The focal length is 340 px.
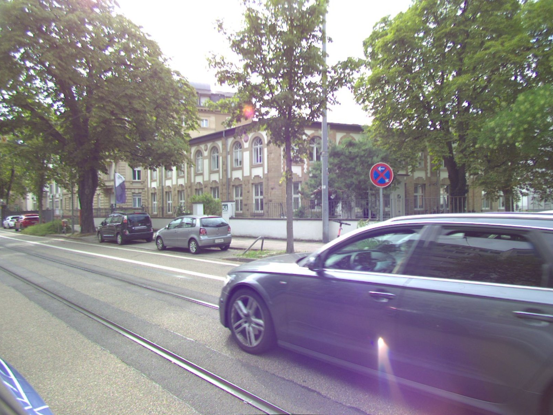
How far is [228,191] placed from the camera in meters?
29.1

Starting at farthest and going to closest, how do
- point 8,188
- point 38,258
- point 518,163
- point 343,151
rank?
point 8,188 → point 343,151 → point 518,163 → point 38,258

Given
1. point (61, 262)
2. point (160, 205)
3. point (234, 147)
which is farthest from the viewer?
point (160, 205)

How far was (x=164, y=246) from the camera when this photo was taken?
1452 cm

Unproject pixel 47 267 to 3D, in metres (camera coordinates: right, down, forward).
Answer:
(-6.56, 1.66, 10.09)

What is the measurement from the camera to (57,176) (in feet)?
109

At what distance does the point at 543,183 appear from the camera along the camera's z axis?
1553 cm

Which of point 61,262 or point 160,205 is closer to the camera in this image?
point 61,262

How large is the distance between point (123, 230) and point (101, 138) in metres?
6.78

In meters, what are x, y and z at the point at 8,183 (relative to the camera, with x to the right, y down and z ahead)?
(-33.02, -2.88, 43.47)

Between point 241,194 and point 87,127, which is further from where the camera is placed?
point 241,194

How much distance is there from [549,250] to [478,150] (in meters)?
20.3

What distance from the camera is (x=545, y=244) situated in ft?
7.28

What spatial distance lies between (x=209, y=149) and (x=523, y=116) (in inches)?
924

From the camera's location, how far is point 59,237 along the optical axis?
24438mm

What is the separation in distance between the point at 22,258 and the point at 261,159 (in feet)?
56.8

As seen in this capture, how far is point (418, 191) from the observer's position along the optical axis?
29861 mm

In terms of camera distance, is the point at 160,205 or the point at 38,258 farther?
the point at 160,205

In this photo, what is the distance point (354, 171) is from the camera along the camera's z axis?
19955mm

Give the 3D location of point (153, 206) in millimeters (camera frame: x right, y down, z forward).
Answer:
(-13594, -53, 38736)

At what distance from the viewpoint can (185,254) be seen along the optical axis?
44.8ft

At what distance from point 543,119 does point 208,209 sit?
17.7m

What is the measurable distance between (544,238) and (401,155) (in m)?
18.6
